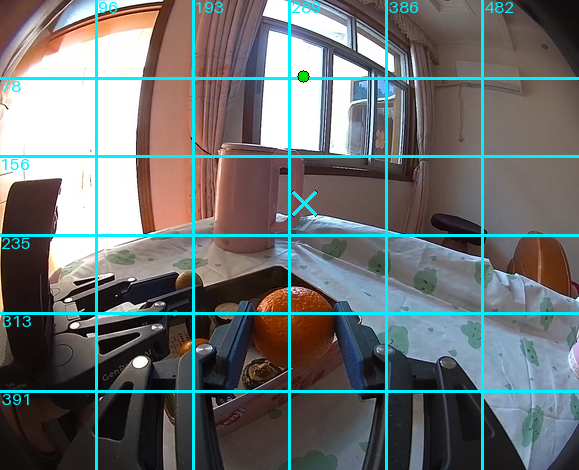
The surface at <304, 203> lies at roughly 1.41 metres from the camera.
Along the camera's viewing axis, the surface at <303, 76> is 1.15 metres out.
